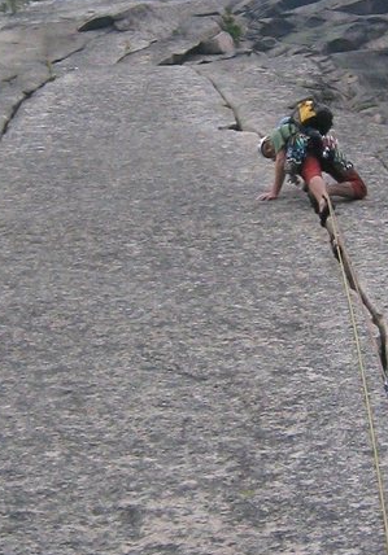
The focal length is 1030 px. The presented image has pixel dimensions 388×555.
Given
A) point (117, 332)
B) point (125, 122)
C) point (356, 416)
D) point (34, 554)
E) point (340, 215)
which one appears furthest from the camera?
point (125, 122)

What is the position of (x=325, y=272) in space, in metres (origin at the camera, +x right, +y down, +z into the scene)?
(0.98, -0.03, 7.69)

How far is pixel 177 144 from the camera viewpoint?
38.9ft

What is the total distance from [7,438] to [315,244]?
3469 mm

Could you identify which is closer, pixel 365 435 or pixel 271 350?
pixel 365 435

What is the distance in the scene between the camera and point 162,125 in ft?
42.1

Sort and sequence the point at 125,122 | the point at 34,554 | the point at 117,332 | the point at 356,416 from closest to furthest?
the point at 34,554 < the point at 356,416 < the point at 117,332 < the point at 125,122

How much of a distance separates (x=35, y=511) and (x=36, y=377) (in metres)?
1.40

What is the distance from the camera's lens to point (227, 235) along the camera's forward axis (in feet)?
28.5

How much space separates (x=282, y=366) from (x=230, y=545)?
1711mm

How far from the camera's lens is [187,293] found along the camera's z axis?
7.50 m

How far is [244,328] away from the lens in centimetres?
687

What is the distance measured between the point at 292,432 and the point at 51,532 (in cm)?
142

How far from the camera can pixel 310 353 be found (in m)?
6.44

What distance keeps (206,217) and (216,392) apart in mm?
3351

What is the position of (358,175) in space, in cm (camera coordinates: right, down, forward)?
(156, -97, 967)

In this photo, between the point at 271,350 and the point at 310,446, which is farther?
the point at 271,350

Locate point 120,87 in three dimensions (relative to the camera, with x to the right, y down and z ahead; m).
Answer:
(-1.10, -2.82, 15.13)

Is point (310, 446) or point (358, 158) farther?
point (358, 158)

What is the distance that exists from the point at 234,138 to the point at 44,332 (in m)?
5.57

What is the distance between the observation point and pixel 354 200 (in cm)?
941

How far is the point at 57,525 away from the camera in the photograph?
4961 millimetres

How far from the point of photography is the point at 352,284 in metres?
7.50
